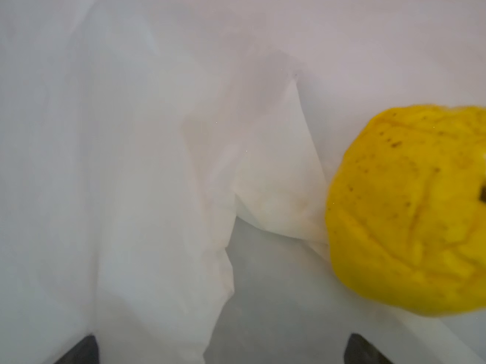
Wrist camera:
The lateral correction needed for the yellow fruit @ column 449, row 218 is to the right.
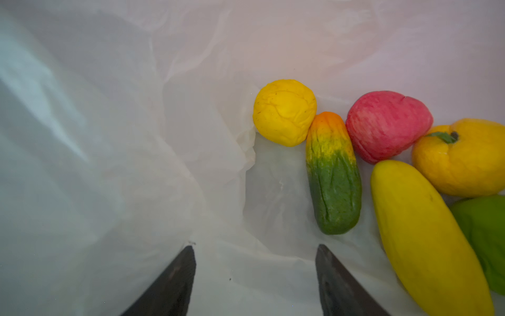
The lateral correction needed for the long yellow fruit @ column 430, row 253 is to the right.
